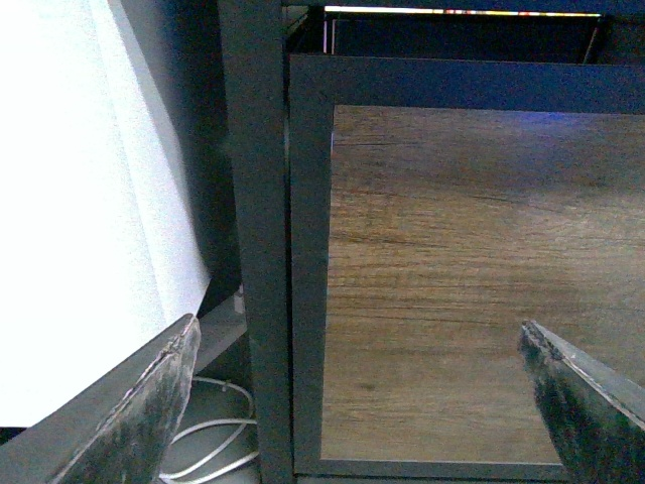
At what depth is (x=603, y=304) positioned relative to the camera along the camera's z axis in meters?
0.35

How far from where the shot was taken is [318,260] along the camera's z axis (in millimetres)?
325

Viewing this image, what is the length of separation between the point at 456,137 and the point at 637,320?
0.26 m

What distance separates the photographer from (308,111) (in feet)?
0.84

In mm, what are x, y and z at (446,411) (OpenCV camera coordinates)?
(137, 181, 439)

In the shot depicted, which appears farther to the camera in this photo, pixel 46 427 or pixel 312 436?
pixel 312 436

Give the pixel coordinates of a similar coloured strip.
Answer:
(505,13)

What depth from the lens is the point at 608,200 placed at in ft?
0.99

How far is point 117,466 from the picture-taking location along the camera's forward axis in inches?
2.73

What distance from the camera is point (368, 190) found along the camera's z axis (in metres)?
0.30

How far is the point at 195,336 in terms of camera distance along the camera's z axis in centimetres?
9.9

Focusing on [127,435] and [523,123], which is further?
[523,123]

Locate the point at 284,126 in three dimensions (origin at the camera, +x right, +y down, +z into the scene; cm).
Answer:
(-2.4, -7.8, 26.3)

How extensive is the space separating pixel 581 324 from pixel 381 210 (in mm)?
225

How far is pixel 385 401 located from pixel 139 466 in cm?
39.2

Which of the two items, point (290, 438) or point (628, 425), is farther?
point (290, 438)

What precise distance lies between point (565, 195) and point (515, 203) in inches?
1.46

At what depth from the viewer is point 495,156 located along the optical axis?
0.28 m
